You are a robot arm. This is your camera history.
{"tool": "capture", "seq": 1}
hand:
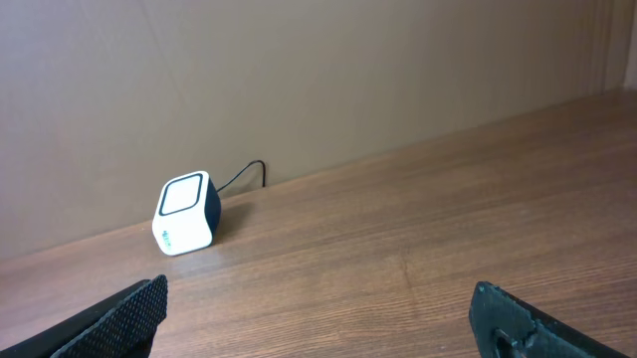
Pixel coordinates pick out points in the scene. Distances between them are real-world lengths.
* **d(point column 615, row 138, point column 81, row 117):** 869 mm
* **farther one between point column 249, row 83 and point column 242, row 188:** point column 242, row 188
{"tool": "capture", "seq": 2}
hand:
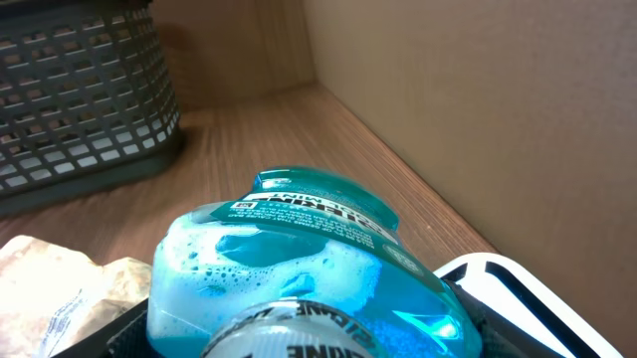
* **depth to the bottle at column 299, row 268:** 66 mm
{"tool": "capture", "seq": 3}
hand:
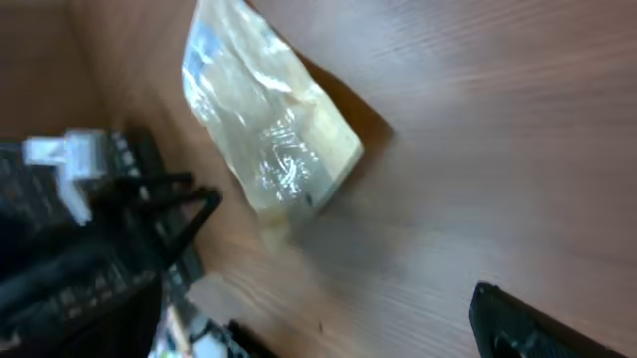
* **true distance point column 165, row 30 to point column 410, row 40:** 344 mm
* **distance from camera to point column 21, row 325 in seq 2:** 277 mm
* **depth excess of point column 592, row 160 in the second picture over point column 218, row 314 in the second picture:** 117 mm
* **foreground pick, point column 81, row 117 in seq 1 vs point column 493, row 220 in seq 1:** point column 493, row 220 in seq 1
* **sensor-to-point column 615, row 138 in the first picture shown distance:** 442 mm
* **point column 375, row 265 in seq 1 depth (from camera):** 368 mm
